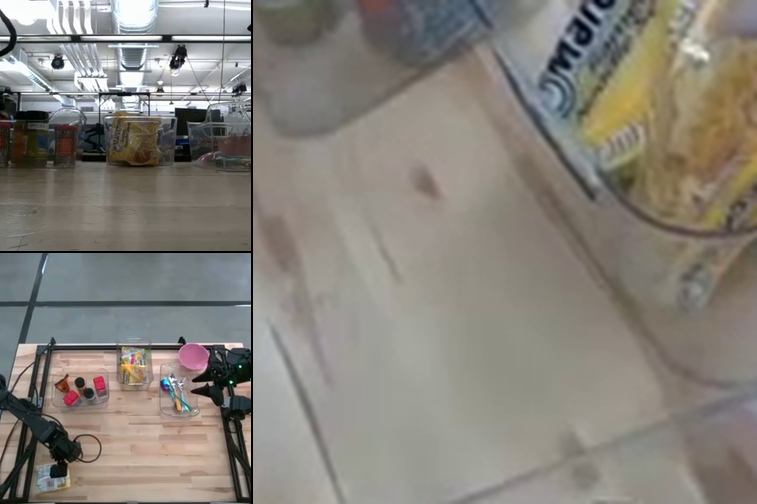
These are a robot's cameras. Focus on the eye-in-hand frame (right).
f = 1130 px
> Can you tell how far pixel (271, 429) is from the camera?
43.5 cm
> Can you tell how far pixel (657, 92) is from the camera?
41.0 cm
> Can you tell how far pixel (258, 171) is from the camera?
51.3 cm
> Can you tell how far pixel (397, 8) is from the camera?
48.9 cm
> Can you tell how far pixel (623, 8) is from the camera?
42.4 cm
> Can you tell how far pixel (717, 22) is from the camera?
38.4 cm
